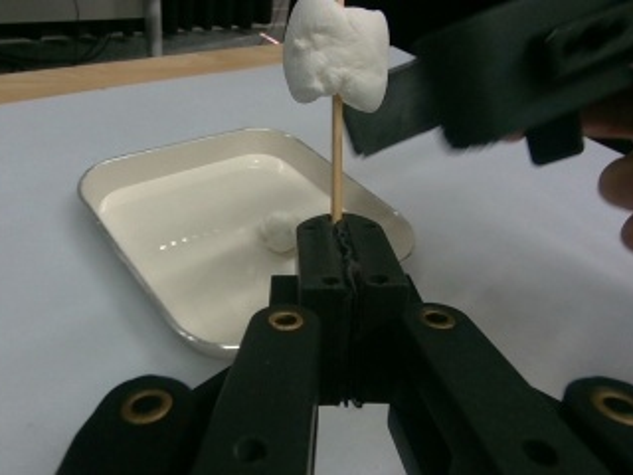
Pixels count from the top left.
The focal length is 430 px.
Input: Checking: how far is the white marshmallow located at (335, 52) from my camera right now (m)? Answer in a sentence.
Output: The white marshmallow located at (335, 52) lies at roughly 0.088 m from the camera.
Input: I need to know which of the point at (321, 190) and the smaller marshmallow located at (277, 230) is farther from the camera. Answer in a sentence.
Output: Of the point at (321, 190) and the smaller marshmallow located at (277, 230), the one with the larger depth is the point at (321, 190).
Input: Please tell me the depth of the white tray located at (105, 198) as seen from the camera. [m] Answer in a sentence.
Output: From the lens, the white tray located at (105, 198) is about 0.243 m away.
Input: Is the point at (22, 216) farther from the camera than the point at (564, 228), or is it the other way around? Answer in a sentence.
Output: Ranking the point at (22, 216) and the point at (564, 228) by depth, the farther comes out as the point at (564, 228).
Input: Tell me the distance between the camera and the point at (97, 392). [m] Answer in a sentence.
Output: Along the camera's viewing axis, the point at (97, 392) is 0.164 m out.
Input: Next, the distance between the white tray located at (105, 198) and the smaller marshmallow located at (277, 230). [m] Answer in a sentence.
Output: A string stretched from the white tray located at (105, 198) to the smaller marshmallow located at (277, 230) would measure 0.102 m.
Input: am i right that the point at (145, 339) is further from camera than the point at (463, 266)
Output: No.
